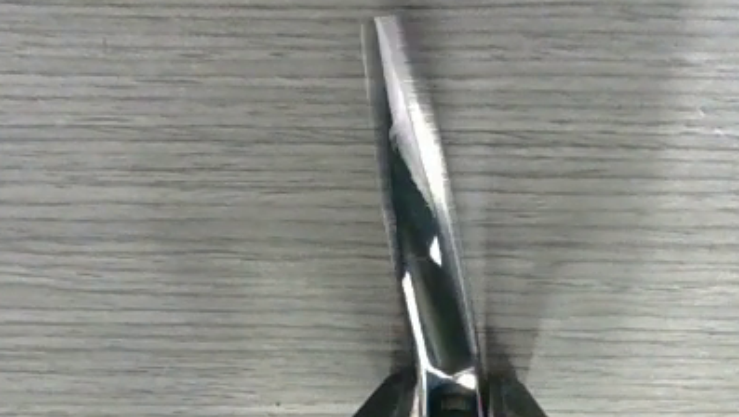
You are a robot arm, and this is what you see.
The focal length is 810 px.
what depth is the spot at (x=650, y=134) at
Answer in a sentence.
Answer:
The spot at (x=650, y=134) lies at roughly 0.110 m from the camera.
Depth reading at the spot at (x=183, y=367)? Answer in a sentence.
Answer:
The estimated depth of the spot at (x=183, y=367) from the camera is 0.148 m.
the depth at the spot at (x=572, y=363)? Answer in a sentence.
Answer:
The depth of the spot at (x=572, y=363) is 0.139 m.
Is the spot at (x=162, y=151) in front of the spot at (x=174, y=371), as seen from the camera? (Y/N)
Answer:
Y
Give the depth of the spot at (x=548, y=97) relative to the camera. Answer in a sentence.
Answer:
The depth at the spot at (x=548, y=97) is 0.108 m.
